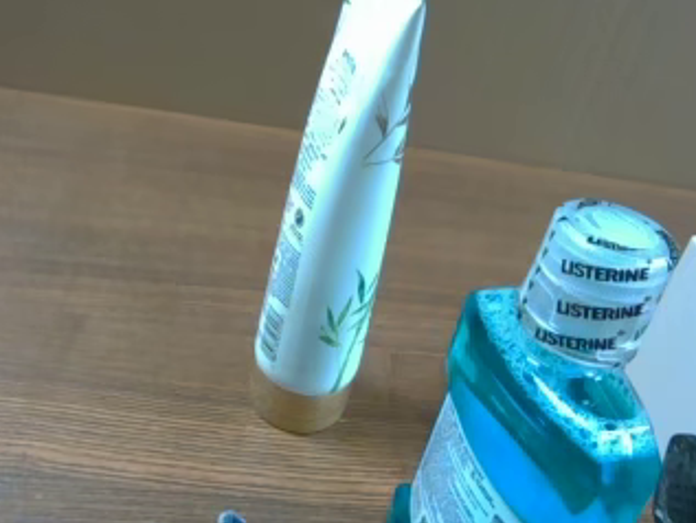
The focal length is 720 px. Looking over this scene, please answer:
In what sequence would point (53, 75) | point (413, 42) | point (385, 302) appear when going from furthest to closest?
point (53, 75) → point (385, 302) → point (413, 42)

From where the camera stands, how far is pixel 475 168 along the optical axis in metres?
0.63

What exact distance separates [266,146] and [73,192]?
171mm

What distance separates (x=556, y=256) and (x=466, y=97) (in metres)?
0.46

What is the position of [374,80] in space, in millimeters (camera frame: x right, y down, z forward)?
(9, -61, 239)

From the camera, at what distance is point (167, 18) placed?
560 mm

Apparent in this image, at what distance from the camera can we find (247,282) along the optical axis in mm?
424

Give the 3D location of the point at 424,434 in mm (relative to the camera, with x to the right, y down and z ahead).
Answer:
(37, 82, 351)

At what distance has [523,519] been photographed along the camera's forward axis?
201 mm

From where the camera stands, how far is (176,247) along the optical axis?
0.44 metres

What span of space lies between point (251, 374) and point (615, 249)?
22.8cm

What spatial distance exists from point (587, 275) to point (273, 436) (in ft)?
0.65

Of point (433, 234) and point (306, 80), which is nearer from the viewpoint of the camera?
point (433, 234)

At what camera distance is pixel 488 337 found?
0.21 m

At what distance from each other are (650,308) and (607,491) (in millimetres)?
46

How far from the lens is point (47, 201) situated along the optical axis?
0.46 m

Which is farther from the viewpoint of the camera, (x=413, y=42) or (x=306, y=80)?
(x=306, y=80)

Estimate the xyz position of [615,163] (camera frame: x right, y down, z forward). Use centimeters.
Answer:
(24.5, -9.0, 65.8)

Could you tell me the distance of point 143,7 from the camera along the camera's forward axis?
1.815 feet

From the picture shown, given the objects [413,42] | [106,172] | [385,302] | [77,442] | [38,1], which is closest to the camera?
[413,42]

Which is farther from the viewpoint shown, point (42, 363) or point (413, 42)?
point (42, 363)

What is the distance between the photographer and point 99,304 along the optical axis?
1.250ft

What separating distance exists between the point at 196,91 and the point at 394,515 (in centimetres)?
42.8
